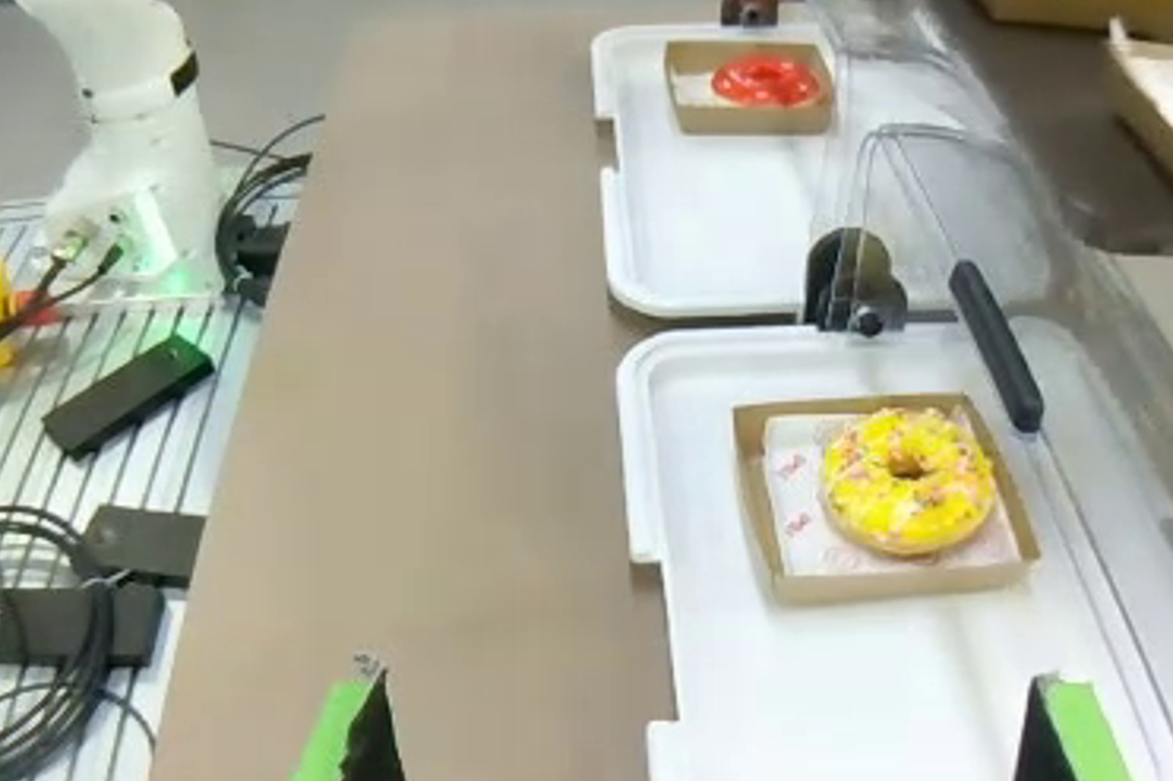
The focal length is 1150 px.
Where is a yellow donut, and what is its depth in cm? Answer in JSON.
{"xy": [912, 491], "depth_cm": 59.4}
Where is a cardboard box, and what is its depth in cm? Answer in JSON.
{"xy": [912, 580], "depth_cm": 57.0}
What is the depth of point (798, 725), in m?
0.519
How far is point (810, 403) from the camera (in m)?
0.658
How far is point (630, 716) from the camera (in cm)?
52.9
